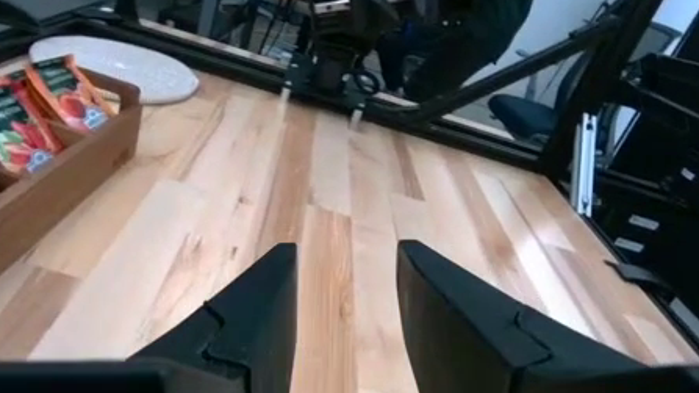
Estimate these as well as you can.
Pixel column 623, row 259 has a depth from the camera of 60.9 centimetres.
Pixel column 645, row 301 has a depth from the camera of 53.6 centimetres.
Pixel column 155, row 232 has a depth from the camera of 36.0 centimetres.
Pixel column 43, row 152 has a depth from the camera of 32.8 centimetres.
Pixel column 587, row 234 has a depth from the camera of 64.4 centimetres.
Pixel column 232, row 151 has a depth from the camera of 51.7 centimetres.
